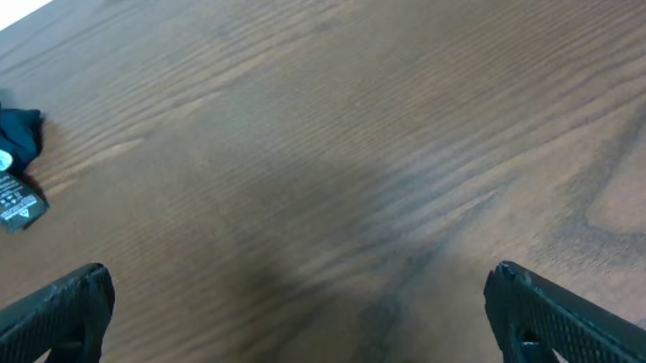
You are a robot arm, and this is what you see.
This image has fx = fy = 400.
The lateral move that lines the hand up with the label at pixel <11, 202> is 8.3 inches to the left.
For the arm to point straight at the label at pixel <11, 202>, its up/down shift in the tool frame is 3.7 inches down.
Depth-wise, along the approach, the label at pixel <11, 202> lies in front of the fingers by 6.6 inches.
